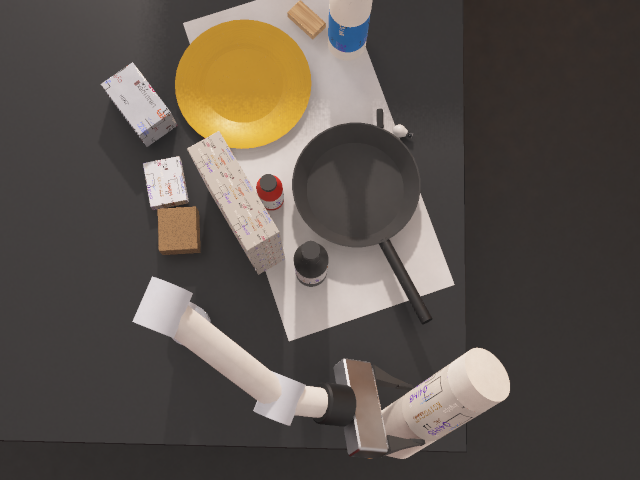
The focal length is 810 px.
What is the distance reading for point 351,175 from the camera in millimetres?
1561

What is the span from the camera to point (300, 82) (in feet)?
5.20

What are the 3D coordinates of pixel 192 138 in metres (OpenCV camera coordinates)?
(-0.247, -0.197, 1.577)

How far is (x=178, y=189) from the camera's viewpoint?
5.017 feet

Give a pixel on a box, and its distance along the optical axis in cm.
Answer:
(238, 202), 128.2 cm

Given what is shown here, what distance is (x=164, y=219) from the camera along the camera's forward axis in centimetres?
150.1

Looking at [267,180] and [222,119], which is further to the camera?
[222,119]

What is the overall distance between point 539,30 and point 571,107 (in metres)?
0.26

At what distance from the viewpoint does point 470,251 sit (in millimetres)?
2310

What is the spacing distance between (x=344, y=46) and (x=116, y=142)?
0.48 metres

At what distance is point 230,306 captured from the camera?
151.8cm

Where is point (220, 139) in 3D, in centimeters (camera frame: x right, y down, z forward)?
(-15.9, -16.1, 130.1)

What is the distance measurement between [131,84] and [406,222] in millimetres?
572

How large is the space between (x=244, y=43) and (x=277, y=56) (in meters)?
0.07

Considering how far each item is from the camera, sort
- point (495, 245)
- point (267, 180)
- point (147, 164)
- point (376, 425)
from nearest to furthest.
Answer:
point (376, 425) → point (267, 180) → point (147, 164) → point (495, 245)

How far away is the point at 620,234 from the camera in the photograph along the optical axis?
2.32 meters

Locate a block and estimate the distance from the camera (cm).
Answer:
[306,19], 160.1 cm

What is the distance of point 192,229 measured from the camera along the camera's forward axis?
4.915 ft

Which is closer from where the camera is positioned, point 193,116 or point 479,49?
point 193,116
